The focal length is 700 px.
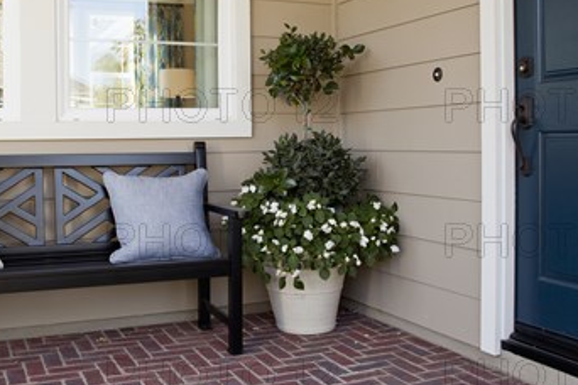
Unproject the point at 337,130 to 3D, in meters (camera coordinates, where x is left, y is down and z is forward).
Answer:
(-0.29, -0.37, 4.17)

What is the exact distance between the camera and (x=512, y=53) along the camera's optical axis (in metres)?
2.90

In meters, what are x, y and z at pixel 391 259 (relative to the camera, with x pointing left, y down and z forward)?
(-0.53, 0.35, 3.69)

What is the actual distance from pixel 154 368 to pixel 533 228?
5.61 ft

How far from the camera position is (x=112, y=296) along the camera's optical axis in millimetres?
3685

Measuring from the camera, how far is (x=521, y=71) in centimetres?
288

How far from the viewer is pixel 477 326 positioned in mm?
3096

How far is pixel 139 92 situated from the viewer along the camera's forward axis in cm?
374

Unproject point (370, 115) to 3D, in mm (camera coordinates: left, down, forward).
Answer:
(-451, -426, 3824)

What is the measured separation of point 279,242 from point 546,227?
1214 mm

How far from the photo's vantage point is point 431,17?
3.29 metres

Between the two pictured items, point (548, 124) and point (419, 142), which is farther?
point (419, 142)

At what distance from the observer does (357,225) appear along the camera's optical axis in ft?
11.3

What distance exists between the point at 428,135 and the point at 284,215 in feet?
2.60

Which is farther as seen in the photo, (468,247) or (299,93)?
(299,93)

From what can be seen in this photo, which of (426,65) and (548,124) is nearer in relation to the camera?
(548,124)

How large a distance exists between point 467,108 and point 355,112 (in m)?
1.00

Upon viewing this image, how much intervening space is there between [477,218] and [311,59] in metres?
1.23

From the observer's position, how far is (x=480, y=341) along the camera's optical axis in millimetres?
3068

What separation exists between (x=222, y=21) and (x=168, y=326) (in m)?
1.71

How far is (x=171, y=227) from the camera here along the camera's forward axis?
3.31m
